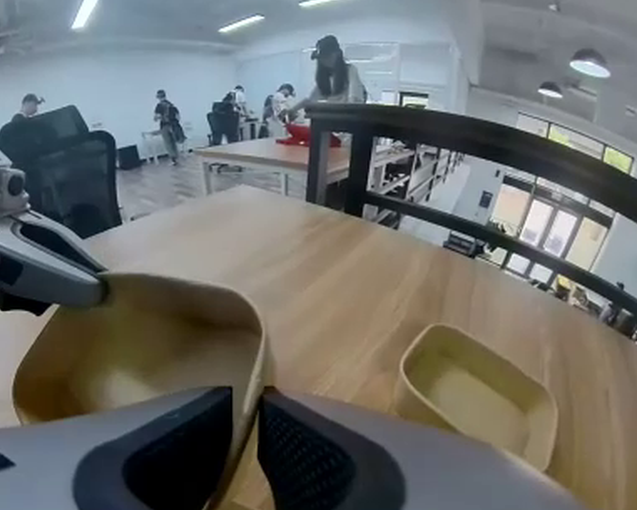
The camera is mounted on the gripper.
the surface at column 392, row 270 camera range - 18.1 inches
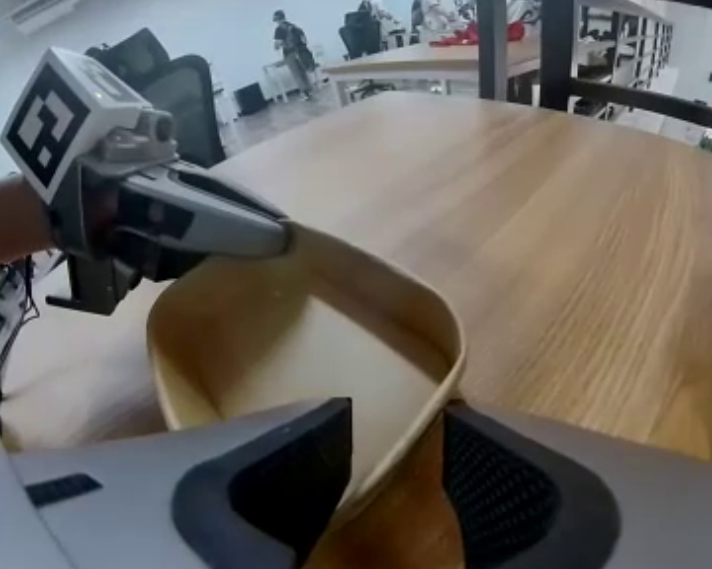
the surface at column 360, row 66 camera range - 46.2 inches
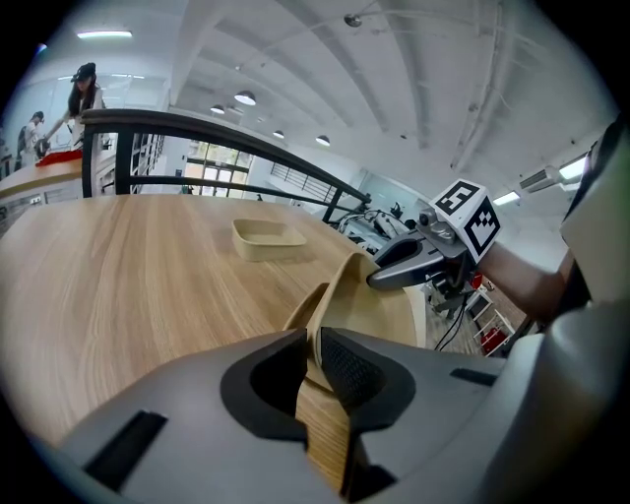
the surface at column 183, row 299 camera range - 6.4 inches
